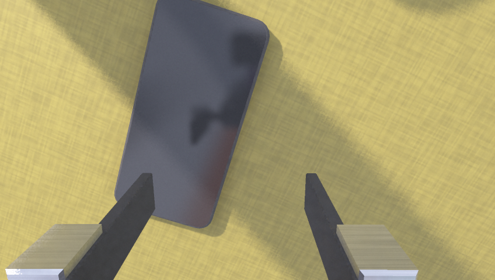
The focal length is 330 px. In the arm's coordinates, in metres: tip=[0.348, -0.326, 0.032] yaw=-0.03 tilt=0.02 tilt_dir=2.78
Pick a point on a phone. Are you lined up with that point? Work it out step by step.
Phone: at (191, 106)
Spot straight below the gripper: (236, 152)
Gap right in the picture ≈ -0.029 m
Gap up in the picture ≈ 0.033 m
Picture right, in the arm's axes = (cos(yaw), sin(yaw)) = (cos(-0.03), sin(-0.03)) = (1.000, -0.030)
Picture up, in the arm's axes = (-sin(yaw), cos(yaw)) = (0.030, 1.000)
Move = gap right × picture right + gap up × picture up = -0.029 × (1.000, -0.030) + 0.033 × (0.030, 1.000) = (-0.028, 0.034) m
Target = tip + move = (0.348, -0.326) + (-0.028, 0.034) = (0.320, -0.292) m
Distance to move = √((-0.028)² + 0.034²) = 0.044 m
Lined up (within 0.02 m)? 0.044 ≥ 0.02, so no
